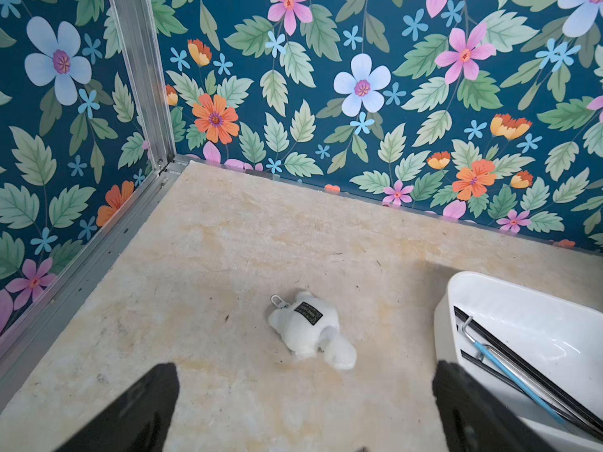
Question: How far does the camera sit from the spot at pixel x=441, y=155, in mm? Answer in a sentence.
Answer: Relative to the camera, the spot at pixel x=441, y=155 sits at a depth of 478 millimeters.

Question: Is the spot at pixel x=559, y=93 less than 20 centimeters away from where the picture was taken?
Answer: no

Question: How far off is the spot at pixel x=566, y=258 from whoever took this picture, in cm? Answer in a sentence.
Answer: The distance between the lens and the spot at pixel x=566, y=258 is 50.4 centimeters.

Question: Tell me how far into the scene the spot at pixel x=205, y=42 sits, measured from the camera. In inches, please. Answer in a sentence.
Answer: The estimated depth of the spot at pixel x=205, y=42 from the camera is 16.9 inches.

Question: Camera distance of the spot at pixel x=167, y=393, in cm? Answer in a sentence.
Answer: In camera coordinates, the spot at pixel x=167, y=393 has a depth of 8.9 centimeters.

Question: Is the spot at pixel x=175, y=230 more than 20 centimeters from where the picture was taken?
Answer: yes

